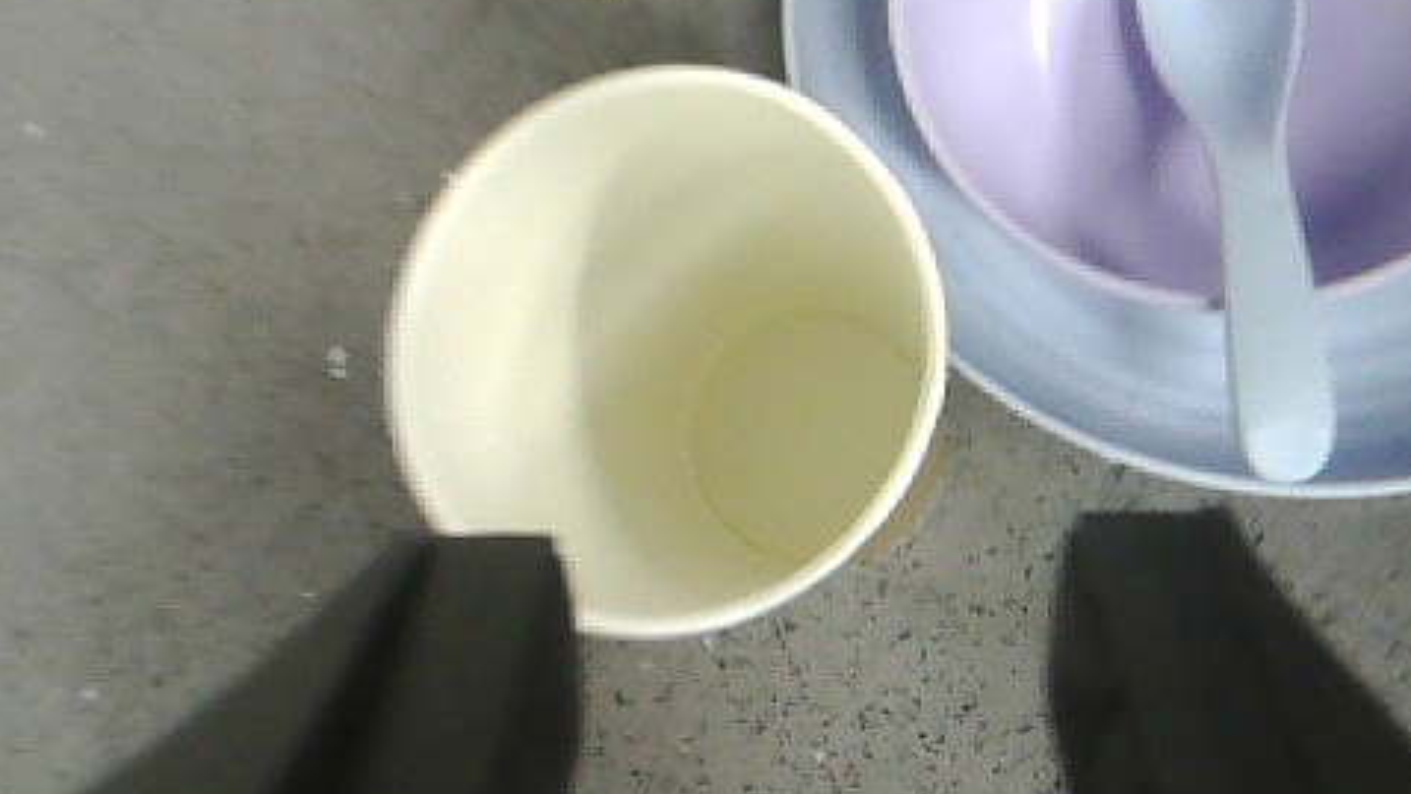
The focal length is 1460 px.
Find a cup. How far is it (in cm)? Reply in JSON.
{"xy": [668, 317], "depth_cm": 29.9}
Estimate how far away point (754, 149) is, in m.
0.25
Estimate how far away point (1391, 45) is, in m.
0.32
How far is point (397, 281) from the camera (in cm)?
38.1
